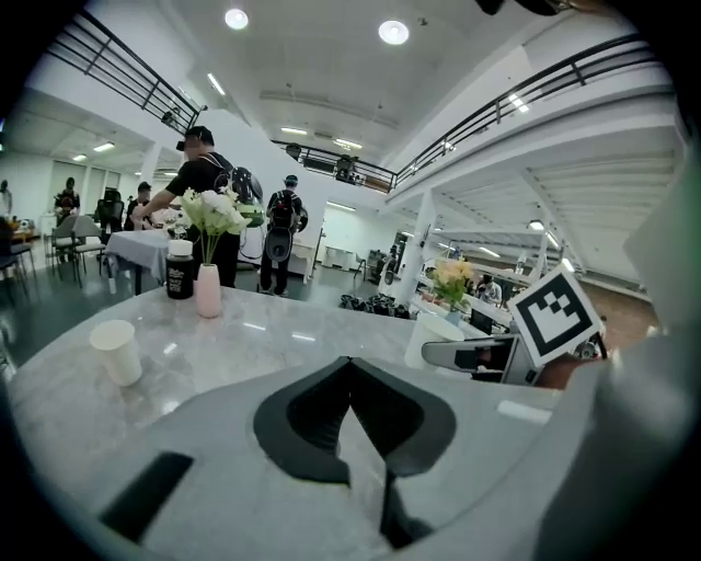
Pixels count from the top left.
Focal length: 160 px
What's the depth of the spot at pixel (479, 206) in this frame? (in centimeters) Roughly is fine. 297 cm
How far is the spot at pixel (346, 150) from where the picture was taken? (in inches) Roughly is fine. 250 in
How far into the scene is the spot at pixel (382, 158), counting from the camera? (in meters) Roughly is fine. 6.51 m
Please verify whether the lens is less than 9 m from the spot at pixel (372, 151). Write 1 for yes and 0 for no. 1
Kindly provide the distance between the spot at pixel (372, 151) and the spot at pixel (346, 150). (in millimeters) 1187 mm
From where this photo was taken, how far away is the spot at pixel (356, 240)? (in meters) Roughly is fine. 5.72 m
